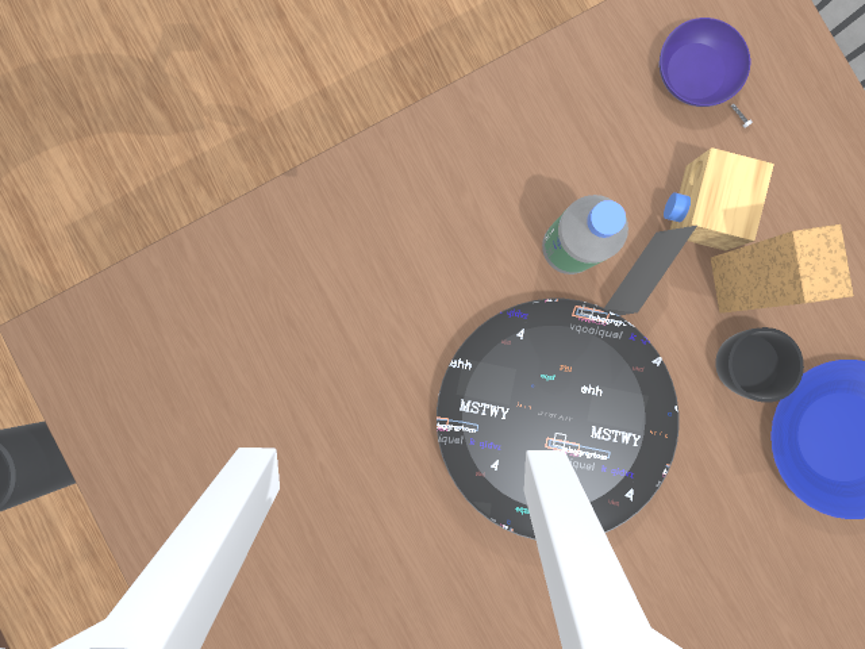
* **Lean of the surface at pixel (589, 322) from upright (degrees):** 58
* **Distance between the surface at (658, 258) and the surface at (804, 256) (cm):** 13.0
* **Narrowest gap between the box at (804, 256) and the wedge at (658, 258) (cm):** 5.1
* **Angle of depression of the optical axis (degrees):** 88
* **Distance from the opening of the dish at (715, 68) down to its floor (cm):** 2.0
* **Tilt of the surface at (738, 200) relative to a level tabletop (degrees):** 0
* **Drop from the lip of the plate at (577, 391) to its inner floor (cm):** 1.9
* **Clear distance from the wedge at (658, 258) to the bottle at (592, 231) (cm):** 3.8
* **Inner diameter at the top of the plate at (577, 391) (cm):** 25.3
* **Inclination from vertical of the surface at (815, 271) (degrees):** 90
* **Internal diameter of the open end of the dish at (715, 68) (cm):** 9.4
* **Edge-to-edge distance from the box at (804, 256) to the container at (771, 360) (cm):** 2.0
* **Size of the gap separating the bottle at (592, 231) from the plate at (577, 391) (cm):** 3.0
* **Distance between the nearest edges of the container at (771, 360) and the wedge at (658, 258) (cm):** 11.0
